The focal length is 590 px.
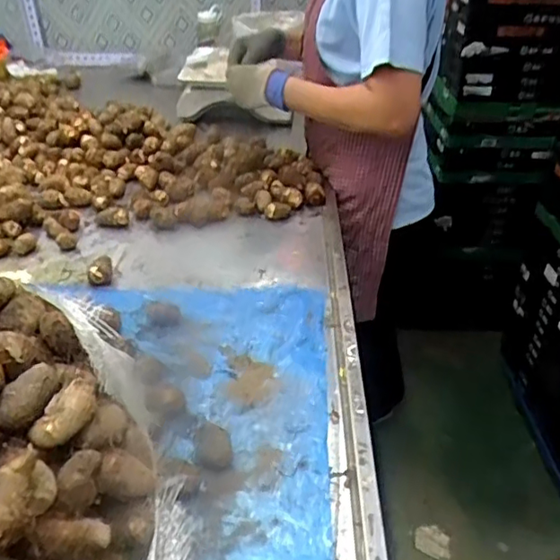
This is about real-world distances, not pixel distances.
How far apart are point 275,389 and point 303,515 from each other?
17.7 cm

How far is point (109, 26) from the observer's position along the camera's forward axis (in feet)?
5.968

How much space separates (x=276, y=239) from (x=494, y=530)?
101.9cm

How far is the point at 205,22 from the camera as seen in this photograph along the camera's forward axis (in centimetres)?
173.8

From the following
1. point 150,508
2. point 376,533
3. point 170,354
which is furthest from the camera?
point 170,354

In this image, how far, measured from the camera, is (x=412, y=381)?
69.01 inches

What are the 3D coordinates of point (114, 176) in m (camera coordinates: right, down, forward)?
(-0.336, -0.210, 1.203)

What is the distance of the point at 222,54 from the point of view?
146.4cm

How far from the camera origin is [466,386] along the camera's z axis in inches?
69.58

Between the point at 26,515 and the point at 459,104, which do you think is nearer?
the point at 26,515

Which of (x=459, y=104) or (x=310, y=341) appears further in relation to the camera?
(x=459, y=104)

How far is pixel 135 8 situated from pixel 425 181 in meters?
1.167

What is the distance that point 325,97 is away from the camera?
973 millimetres

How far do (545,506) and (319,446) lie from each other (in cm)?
116.1

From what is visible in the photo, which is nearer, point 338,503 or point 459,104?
point 338,503

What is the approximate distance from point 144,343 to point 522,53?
90.6cm

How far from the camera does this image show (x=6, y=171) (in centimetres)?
120.9

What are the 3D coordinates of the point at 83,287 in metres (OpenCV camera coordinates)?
(-0.313, 0.012, 0.946)

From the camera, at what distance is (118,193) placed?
1.154 m

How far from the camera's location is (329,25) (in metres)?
0.985

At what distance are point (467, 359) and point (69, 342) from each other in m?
1.519

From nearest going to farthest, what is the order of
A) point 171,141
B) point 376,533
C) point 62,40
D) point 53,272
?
point 376,533
point 53,272
point 171,141
point 62,40

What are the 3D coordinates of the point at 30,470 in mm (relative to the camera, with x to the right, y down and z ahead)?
(-180, 138, 429)
